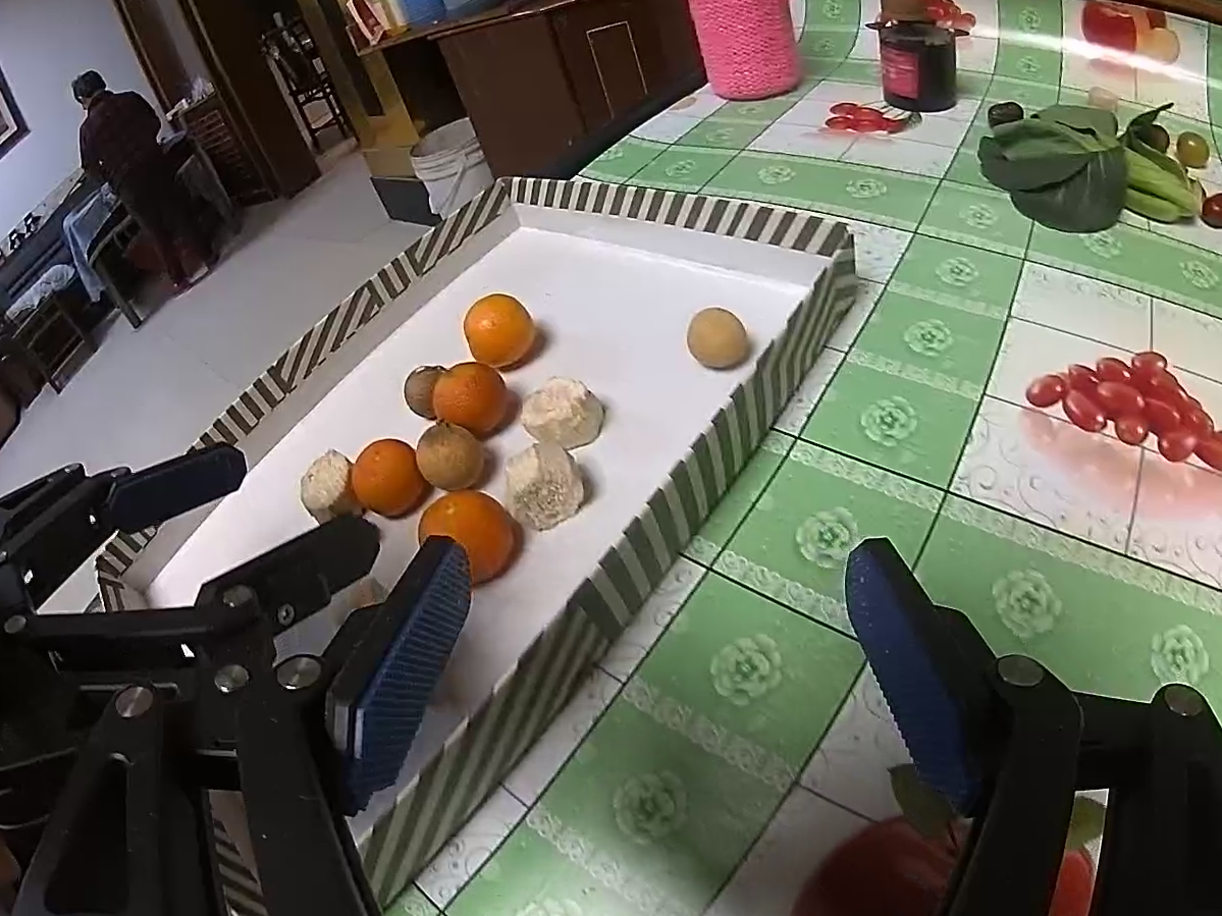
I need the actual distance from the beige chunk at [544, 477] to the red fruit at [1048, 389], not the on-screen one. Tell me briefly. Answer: My estimate is 8 in.
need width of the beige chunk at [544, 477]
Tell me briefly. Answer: About 1 in, judging by the image.
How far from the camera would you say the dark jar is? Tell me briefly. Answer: I'd estimate 14 in.
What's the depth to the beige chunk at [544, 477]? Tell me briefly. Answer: Roughly 8 in from the viewpoint.
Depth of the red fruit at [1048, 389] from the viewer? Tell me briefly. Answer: I'd say 8 in.
